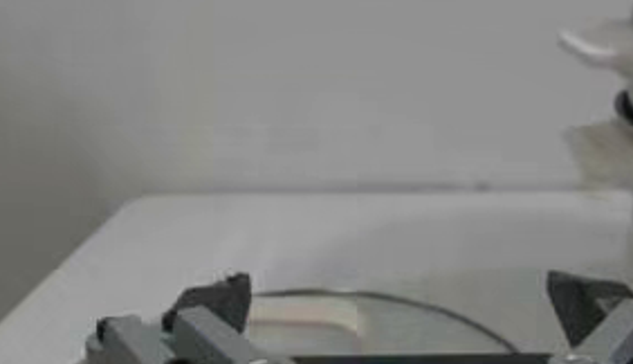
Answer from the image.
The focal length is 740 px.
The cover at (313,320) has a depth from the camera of 0.364 m.
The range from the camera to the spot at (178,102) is 0.745 m.
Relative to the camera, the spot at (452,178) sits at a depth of 0.732 m.
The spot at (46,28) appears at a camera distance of 0.738 m.
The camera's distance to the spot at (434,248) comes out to 0.604 m.
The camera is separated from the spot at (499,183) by 0.726 m.
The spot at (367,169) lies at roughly 0.741 m from the camera.
